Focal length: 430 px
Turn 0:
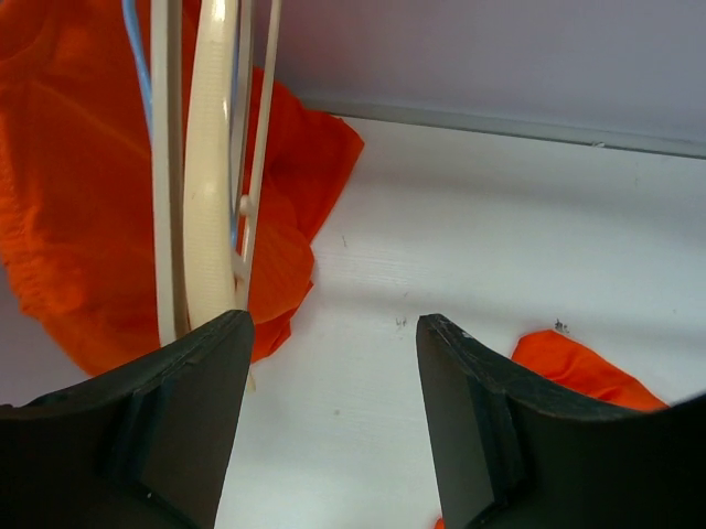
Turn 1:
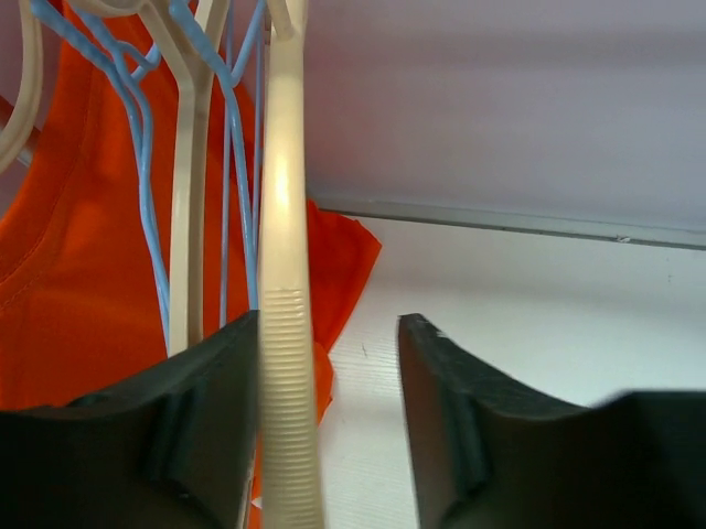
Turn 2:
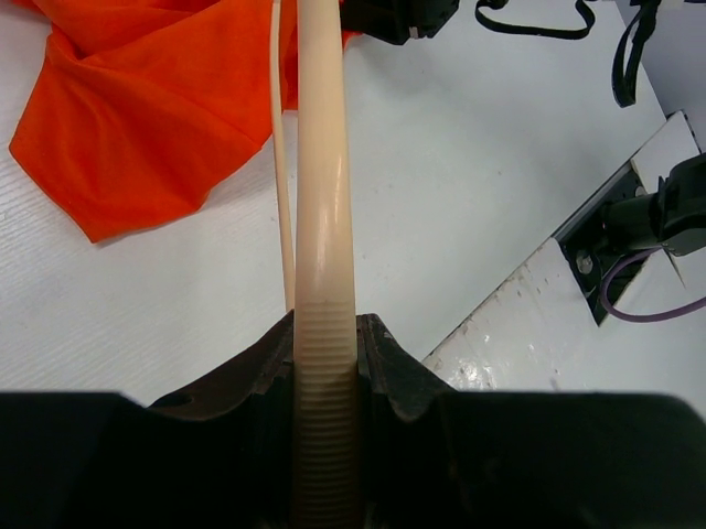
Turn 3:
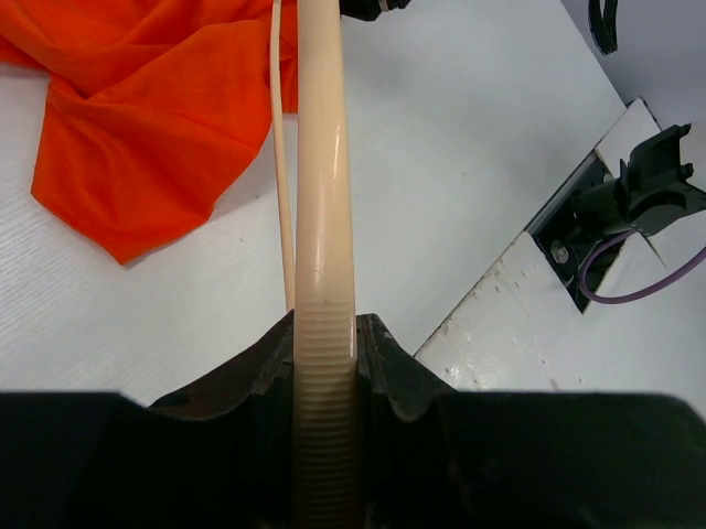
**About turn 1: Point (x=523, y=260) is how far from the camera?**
Roughly 57.9 cm.

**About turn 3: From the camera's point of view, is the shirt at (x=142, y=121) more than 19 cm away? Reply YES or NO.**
YES

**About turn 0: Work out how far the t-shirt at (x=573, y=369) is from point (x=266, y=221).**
It comes to 39.2 cm.

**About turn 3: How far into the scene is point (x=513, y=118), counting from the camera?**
Estimated at 52.1 cm.

